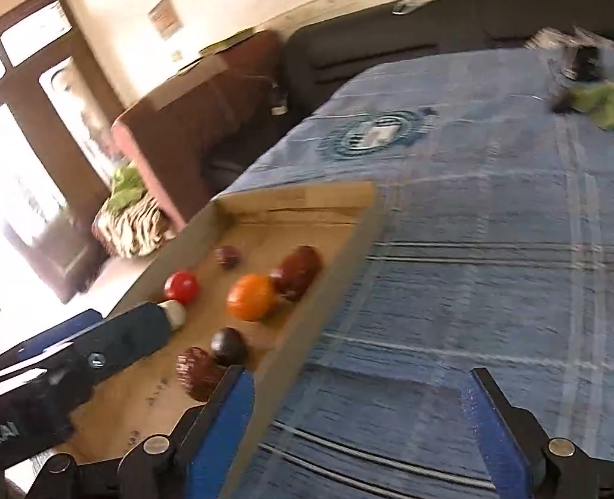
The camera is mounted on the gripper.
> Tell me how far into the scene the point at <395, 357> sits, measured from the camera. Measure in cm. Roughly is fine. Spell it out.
twenty centimetres
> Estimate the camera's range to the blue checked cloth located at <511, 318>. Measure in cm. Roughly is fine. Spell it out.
eighteen centimetres
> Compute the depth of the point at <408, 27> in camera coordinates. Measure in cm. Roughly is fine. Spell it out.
one hundred eighteen centimetres
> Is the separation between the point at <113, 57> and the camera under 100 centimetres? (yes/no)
no
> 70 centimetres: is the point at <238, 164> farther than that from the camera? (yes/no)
yes
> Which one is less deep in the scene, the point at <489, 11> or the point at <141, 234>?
the point at <489, 11>
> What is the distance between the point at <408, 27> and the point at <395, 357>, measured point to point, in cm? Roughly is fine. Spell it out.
one hundred thirty-eight centimetres
